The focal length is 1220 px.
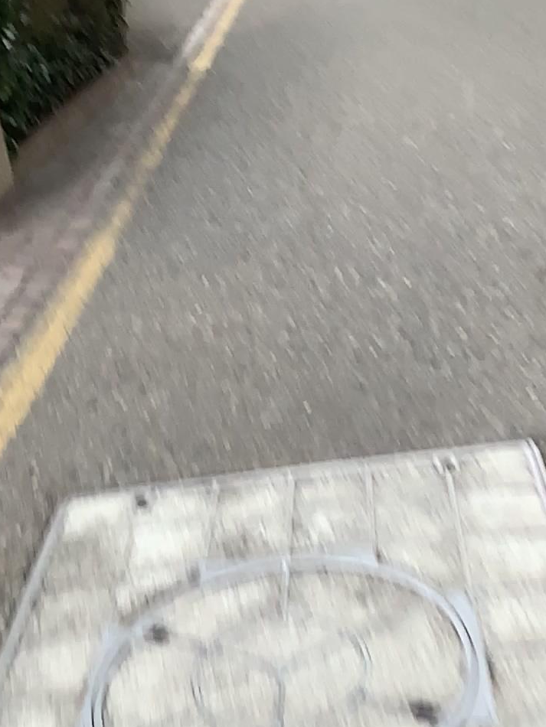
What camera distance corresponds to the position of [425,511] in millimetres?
2538

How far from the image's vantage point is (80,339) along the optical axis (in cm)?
384

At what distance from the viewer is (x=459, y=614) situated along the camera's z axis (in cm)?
220

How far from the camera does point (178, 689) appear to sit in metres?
2.13

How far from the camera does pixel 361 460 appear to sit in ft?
9.16

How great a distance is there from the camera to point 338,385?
3200mm

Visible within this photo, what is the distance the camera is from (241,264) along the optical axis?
165 inches

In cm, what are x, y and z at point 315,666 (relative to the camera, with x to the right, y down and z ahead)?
(7, 52, 213)

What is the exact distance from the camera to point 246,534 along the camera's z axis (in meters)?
2.55

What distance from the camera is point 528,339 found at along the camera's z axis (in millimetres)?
3263
